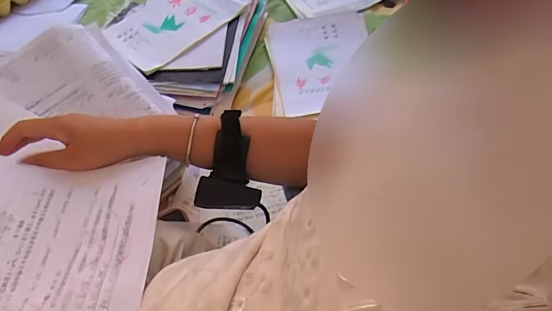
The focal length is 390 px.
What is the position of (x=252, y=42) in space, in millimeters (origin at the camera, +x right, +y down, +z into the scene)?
(-44, -213, 728)

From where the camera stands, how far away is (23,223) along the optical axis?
13.23 inches

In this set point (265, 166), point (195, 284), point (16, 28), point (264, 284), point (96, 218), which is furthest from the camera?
point (16, 28)

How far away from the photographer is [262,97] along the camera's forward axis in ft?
2.218

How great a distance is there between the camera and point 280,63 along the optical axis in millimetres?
692

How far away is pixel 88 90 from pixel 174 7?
0.317 meters

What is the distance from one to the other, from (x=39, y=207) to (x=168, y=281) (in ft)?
0.504

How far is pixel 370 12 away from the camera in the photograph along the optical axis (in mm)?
797

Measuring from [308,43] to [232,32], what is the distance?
15.0cm

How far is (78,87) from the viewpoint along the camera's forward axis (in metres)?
0.533

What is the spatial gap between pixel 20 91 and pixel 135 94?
0.173m

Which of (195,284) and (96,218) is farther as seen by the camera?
(96,218)

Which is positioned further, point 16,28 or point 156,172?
point 16,28

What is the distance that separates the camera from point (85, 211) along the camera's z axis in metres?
0.347

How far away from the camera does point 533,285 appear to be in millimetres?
130

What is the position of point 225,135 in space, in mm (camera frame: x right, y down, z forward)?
(-53, -21, 398)

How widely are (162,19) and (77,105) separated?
299mm

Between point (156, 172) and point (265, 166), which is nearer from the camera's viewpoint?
point (156, 172)

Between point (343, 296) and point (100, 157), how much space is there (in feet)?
1.022

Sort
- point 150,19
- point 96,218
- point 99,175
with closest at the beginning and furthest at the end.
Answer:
point 96,218
point 99,175
point 150,19

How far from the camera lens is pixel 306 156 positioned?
43.1 cm

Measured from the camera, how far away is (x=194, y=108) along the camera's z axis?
627mm

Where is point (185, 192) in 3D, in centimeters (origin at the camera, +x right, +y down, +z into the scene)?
(-12.9, 5.3, 54.7)
